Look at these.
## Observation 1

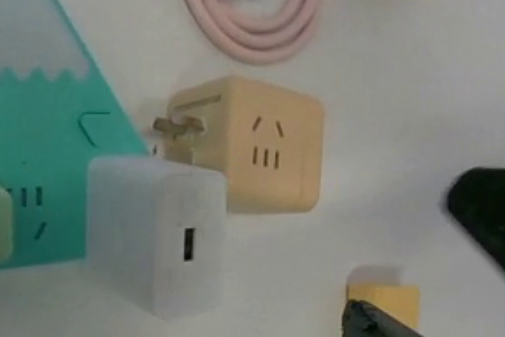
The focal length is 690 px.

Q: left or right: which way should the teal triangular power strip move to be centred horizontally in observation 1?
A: right
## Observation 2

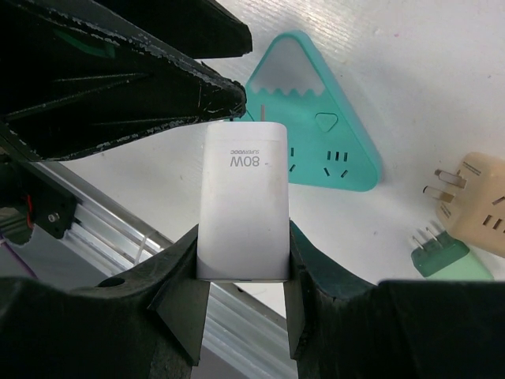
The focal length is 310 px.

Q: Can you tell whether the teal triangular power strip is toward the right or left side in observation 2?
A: right
